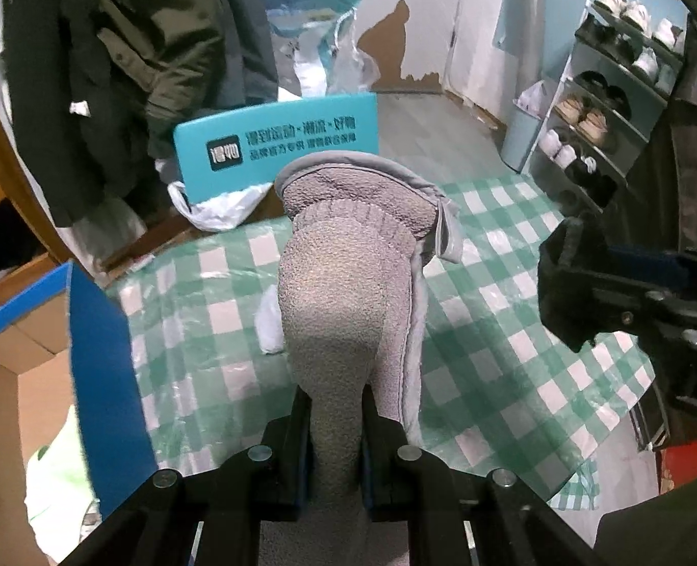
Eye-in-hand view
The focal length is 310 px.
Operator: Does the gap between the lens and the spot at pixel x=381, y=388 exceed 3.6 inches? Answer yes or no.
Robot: yes
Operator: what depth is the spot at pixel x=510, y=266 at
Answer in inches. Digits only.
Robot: 14.8
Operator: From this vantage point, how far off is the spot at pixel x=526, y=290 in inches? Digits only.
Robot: 14.1
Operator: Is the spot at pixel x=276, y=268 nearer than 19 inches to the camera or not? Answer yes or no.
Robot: yes
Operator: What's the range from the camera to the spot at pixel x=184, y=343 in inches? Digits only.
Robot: 10.4
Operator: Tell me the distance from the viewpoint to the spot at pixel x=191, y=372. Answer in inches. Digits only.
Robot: 9.8
